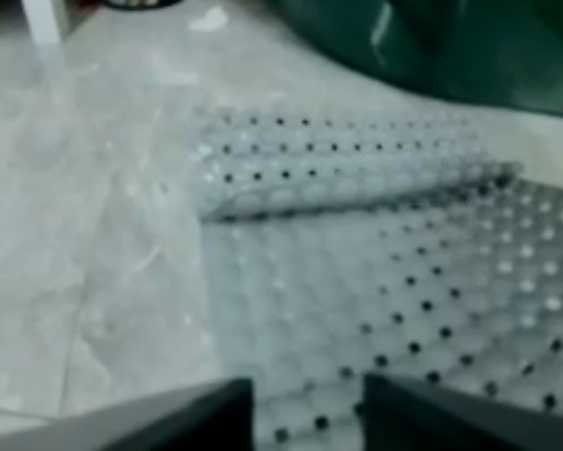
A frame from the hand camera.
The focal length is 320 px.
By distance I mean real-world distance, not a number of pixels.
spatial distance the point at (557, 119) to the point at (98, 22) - 1025 mm
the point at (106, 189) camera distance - 291 mm
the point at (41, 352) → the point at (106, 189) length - 158 mm
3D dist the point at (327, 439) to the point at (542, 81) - 703 mm
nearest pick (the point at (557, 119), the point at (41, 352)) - the point at (41, 352)
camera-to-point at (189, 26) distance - 535 mm
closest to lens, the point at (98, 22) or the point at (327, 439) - the point at (327, 439)
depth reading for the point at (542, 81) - 475 mm
